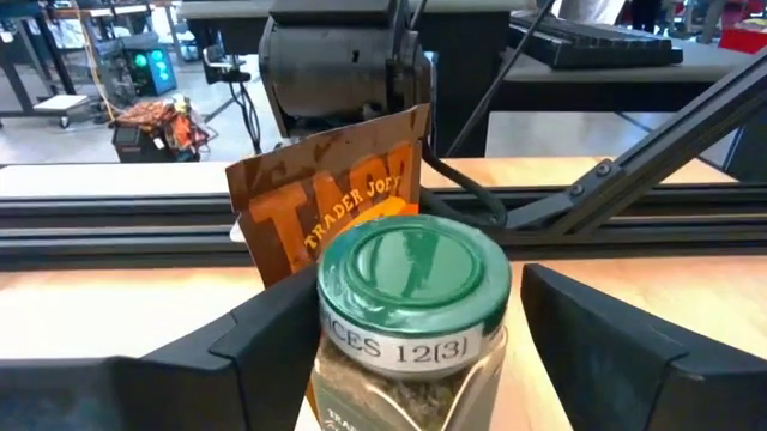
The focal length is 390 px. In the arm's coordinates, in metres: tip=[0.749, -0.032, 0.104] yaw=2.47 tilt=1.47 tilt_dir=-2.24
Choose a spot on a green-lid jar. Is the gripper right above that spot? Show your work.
Green-lid jar: at (412, 314)
Spot straight below the gripper: (422, 286)
Gap right in the picture ≈ -0.005 m
Gap up in the picture ≈ -0.028 m
Picture right, in the arm's axes = (cos(yaw), sin(yaw)) = (cos(2.47), sin(2.47)) = (-0.783, 0.622)
Picture up, in the arm's axes = (-sin(yaw), cos(yaw)) = (-0.622, -0.783)
Move = gap right · picture right + gap up · picture up = -0.005 · (-0.783, 0.622) + (-0.028) · (-0.622, -0.783) = (0.021, 0.019) m
Goal = tip + move = (0.749, -0.032) + (0.021, 0.019) = (0.770, -0.013) m
Length of the move = √(0.021² + 0.019²) = 0.028 m
Lined up (within 0.02 m)? 0.028 ≥ 0.02, so no
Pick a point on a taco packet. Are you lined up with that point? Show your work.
Taco packet: at (330, 205)
Spot straight below the gripper: (422, 286)
Gap right in the picture ≈ -0.029 m
Gap up in the picture ≈ 0.025 m
Picture right, in the arm's axes = (cos(yaw), sin(yaw)) = (cos(2.47), sin(2.47)) = (-0.783, 0.622)
Picture up, in the arm's axes = (-sin(yaw), cos(yaw)) = (-0.622, -0.783)
Move = gap right · picture right + gap up · picture up = -0.029 · (-0.783, 0.622) + 0.025 · (-0.622, -0.783) = (0.007, -0.038) m
Goal = tip + move = (0.749, -0.032) + (0.007, -0.038) = (0.756, -0.070) m
Length of the move = √(0.007² + (-0.038)²) = 0.039 m
Lined up (within 0.02 m)? 0.039 ≥ 0.02, so no
